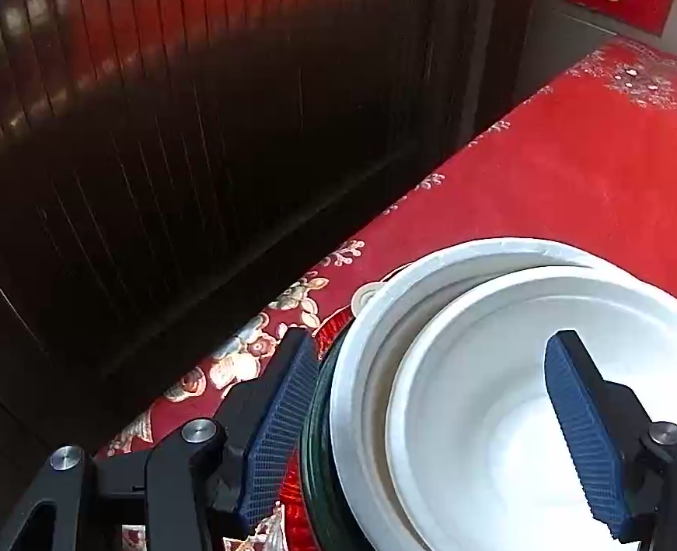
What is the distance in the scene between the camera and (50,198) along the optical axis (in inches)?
13.58

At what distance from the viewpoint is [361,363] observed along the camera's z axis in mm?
148

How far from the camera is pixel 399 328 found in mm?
164

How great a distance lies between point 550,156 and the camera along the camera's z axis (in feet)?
1.19

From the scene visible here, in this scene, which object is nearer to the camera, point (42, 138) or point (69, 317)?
point (42, 138)

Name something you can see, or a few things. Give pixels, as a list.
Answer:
- white plate (559, 463)

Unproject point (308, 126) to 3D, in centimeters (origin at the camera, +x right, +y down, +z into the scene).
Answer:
(-3.9, -17.3, 54.4)

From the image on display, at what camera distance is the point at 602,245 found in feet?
0.96

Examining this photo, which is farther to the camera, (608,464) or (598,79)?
(598,79)

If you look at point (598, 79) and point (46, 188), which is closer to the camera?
point (46, 188)

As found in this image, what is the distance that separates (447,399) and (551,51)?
76.3 cm

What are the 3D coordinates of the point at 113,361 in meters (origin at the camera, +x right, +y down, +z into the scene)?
(-0.249, 0.097, 0.479)

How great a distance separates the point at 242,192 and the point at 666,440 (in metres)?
0.50

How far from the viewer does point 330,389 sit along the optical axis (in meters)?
0.15

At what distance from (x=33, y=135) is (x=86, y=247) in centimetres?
12.0

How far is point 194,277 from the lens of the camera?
20.75 inches

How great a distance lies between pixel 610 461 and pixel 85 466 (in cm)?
9.5

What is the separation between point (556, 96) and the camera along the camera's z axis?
430mm
